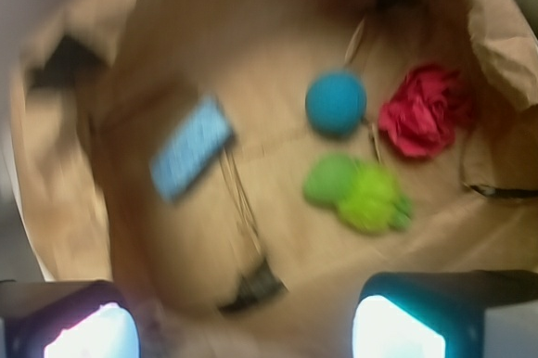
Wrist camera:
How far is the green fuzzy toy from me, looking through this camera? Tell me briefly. Roughly 7.5 inches.
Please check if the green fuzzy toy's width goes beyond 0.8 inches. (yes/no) yes
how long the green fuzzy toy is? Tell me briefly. About 2.9 inches, I think.
